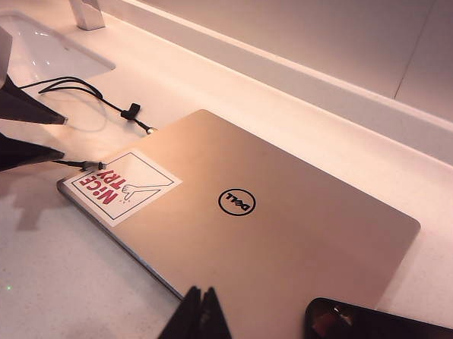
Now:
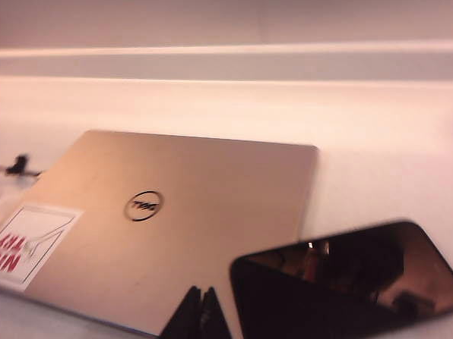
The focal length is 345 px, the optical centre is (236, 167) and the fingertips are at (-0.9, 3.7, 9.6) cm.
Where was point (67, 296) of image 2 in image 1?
[148, 251]
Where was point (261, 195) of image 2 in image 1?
[353, 246]
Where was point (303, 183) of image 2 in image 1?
[397, 254]
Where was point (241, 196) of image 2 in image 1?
[332, 237]
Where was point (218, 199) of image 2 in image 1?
[308, 230]
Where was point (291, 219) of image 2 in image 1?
[378, 285]
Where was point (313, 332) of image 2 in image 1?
out of view
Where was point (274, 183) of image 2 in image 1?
[368, 241]
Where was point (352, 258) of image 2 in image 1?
out of view
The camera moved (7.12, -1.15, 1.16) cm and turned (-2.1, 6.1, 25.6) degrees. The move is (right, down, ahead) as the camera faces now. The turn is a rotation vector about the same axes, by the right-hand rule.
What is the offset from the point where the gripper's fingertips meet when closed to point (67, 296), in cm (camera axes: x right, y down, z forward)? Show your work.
Same point in image 1: (148, 251)
Lens distortion: small
Corrected for the turn = (148, 251) rotated by (2.1, -6.1, -25.6) degrees = (154, 278)
Disparity in x = 154 - 67 = 87 px
Pixels from centre = 154 - 236 = -82 px
Depth = (focal length · move right - pixels from centre · move ahead) / disparity = (345 · 7.12 - (-82) · 1.16) / 87 = (2456.4 - (-95.12)) / 87 = 2551.52 / 87 = 29.3 cm
Right of the camera = (x - centre x) · depth / focal length = (67 - 236) · 29.3 / 345 = -14.4 cm
Down from the camera = (y - centre y) · depth / focal length = (296 - 167) · 29.3 / 345 = 11.0 cm
Offset = (right, down, depth) - fingertips = (-14.4, 11.0, 29.3) - (-0.9, 3.7, 9.6) = (-13.5, 7.3, 19.7) cm
Would the fingertips close on that exact spot? no
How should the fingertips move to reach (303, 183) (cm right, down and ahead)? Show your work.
Same point in image 1: (397, 254)
Lens distortion: small
Corrected for the turn = (397, 254) rotated by (2.1, -6.1, -25.6) degrees = (372, 171)
Disparity in x = 372 - 303 = 69 px
Pixels from centre = 372 - 236 = 136 px
Depth = (focal length · move right - pixels from centre · move ahead) / disparity = (345 · 7.12 - 136 · 1.16) / 69 = (2456.4 - 157.76) / 69 = 2298.64 / 69 = 33.3 cm
Right of the camera = (x - centre x) · depth / focal length = (303 - 236) · 33.3 / 345 = 6.5 cm
Down from the camera = (y - centre y) · depth / focal length = (183 - 167) · 33.3 / 345 = 1.5 cm
Offset = (right, down, depth) - fingertips = (6.5, 1.5, 33.3) - (-0.9, 3.7, 9.6) = (7.4, -2.2, 23.7) cm
Would the fingertips close on that exact spot? no
